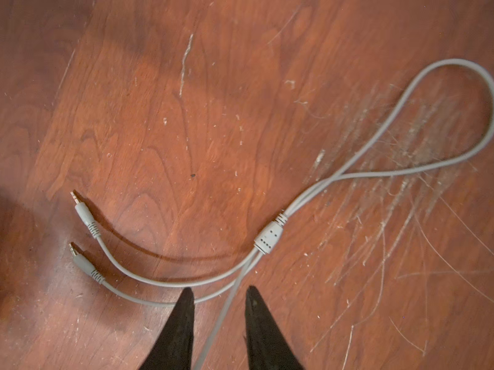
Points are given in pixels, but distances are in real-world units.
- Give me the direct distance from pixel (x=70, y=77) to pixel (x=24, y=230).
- About 146mm.
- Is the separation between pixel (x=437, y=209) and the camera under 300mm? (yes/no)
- Yes.
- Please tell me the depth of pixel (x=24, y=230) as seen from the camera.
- About 176mm.
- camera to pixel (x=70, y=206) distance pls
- About 178mm.
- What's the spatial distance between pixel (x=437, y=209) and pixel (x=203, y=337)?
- About 236mm.
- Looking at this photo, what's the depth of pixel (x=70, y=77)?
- About 172mm.
